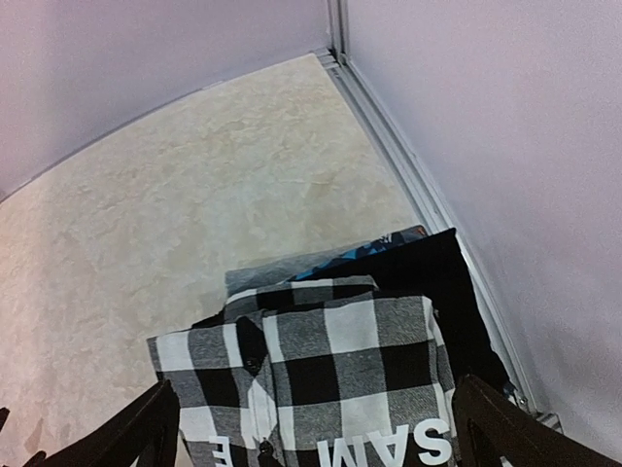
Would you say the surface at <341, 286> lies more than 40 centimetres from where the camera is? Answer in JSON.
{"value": false}
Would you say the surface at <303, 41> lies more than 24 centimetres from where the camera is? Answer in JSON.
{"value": true}
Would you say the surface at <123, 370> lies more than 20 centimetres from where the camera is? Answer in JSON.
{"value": true}
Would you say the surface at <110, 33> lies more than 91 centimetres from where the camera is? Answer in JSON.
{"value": false}
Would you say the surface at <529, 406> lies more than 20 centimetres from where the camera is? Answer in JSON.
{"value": true}
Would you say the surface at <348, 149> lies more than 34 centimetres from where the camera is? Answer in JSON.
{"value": true}
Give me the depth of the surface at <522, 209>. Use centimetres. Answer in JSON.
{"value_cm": 29.4}
